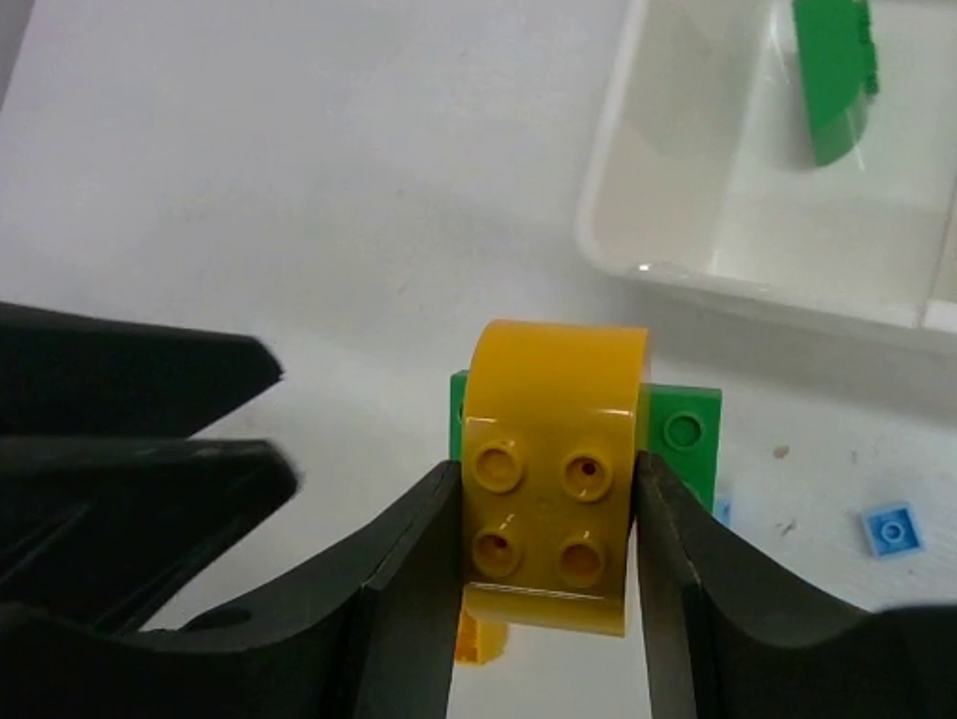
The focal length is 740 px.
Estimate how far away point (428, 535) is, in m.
0.107
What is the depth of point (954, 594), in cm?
24.0
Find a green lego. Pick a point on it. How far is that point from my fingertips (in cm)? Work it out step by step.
Where the fingertips would meet: at (551, 475), depth ≈ 14.9 cm
Green lego: at (839, 59), depth ≈ 23.5 cm
Forward = object depth - fingertip depth = 23.5 - 14.9 = 8.6 cm
Right of the fingertips ≈ 8.9 cm
Down from the fingertips ≈ -12.1 cm
Total distance = √(forward² + right² + down²) = √(8.6² + 8.9² + (-12.1)²) = 17.3 cm
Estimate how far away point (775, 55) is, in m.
0.276
